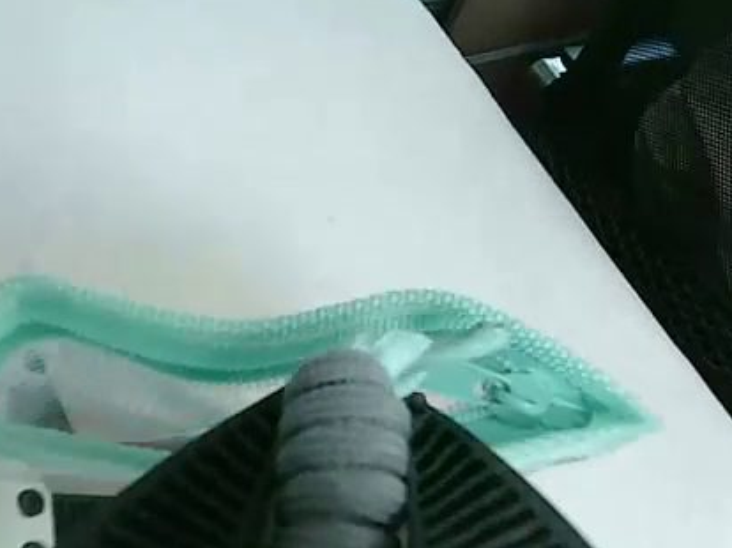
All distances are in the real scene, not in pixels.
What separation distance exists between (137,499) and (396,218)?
0.316 m

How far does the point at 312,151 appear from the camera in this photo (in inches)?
15.90

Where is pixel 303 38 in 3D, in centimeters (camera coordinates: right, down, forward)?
(-3.4, -12.8, 43.2)

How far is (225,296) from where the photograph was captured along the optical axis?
351mm

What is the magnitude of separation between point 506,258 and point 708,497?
16.5 cm

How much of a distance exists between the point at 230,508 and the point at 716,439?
0.404m

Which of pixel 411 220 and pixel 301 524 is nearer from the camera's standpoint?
pixel 301 524

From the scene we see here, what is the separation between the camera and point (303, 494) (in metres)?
0.109

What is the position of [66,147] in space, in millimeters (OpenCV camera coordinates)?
(-130, -55, 348)

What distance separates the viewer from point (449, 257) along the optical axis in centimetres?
41.4

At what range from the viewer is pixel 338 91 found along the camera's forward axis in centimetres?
42.8

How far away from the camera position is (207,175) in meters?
0.372

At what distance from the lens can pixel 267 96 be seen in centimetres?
40.6

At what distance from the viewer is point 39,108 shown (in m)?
0.350

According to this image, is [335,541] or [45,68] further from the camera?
[45,68]

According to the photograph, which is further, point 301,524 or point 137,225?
point 137,225

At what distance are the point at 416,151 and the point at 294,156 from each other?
0.073 meters

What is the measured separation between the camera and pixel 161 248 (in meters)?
0.348

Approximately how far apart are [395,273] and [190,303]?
105mm

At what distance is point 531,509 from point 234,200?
292 mm

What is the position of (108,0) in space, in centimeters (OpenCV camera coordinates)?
(-12.4, -13.2, 38.8)
